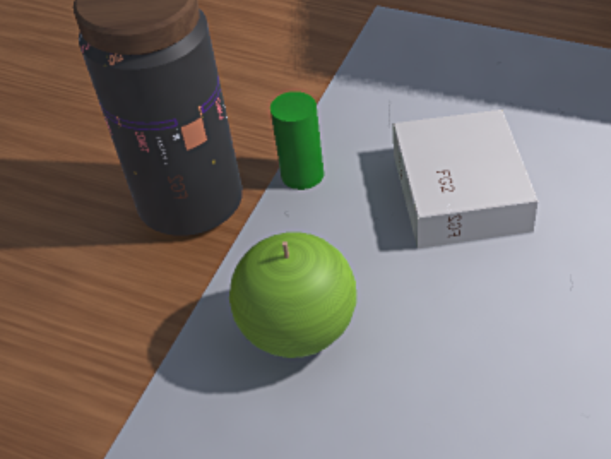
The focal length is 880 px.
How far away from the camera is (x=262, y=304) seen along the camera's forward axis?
437 mm

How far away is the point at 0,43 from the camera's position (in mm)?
693

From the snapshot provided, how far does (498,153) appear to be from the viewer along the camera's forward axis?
20.75 inches

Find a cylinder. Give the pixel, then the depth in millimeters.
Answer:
[298,139], 530 millimeters

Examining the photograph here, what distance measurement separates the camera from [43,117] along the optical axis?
0.631 metres

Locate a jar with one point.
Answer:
(160, 96)

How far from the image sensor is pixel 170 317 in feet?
1.652

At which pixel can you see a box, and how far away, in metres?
(462,178), 0.515 metres

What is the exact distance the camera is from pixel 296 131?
1.723 feet

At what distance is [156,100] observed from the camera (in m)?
0.462
